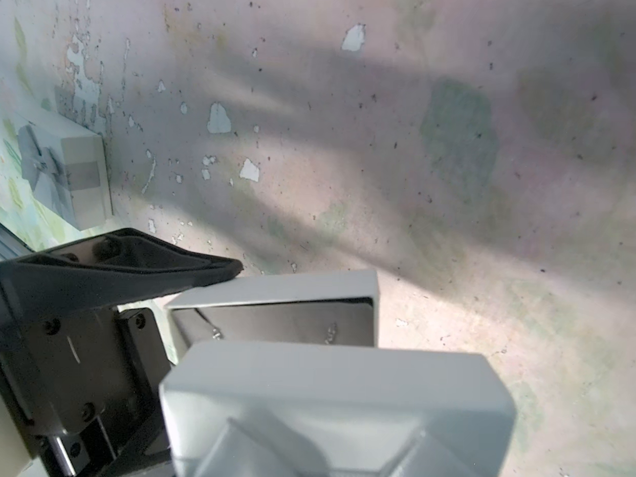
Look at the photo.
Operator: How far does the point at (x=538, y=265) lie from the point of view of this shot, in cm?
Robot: roughly 15.3 centimeters
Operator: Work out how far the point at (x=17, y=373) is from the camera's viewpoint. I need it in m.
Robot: roughly 0.128 meters
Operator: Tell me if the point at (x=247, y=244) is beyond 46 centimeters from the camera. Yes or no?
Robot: no
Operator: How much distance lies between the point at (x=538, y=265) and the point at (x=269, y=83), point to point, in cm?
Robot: roughly 16.2 centimeters
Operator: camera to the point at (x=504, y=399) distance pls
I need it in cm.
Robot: roughly 6.0 centimeters
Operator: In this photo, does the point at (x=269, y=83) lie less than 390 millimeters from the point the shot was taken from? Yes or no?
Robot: yes
